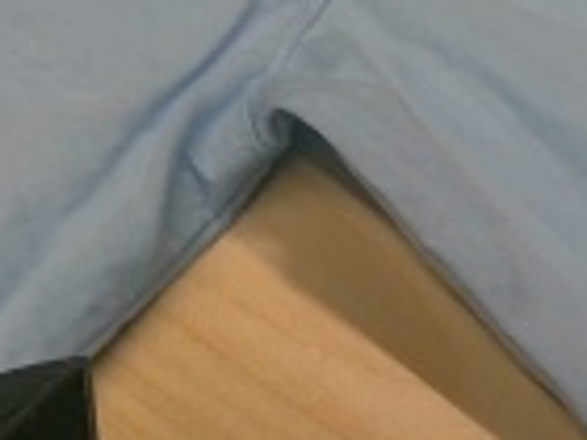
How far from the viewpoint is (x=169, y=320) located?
13.7 cm

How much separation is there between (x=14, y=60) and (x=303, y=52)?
0.05m

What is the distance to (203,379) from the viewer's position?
5.12 inches

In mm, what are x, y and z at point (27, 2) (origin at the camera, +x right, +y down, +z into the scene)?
(-45, -37, 172)

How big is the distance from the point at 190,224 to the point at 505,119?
5.5cm

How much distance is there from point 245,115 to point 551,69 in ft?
0.18

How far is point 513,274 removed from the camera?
130mm

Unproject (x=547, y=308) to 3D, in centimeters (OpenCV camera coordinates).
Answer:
(3.7, 1.3, 12.7)

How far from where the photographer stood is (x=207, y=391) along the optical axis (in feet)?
0.42

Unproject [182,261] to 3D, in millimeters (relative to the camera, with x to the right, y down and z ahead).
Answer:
(-16, 7, 142)

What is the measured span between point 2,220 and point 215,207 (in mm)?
31

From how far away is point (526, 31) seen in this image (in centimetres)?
16.6

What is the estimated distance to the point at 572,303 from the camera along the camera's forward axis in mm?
128

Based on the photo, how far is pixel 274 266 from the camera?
141 mm

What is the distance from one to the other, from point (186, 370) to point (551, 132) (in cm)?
7.2

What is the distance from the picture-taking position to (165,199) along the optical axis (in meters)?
0.14

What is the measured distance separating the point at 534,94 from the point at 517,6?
0.02 meters

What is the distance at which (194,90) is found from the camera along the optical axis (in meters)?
0.16
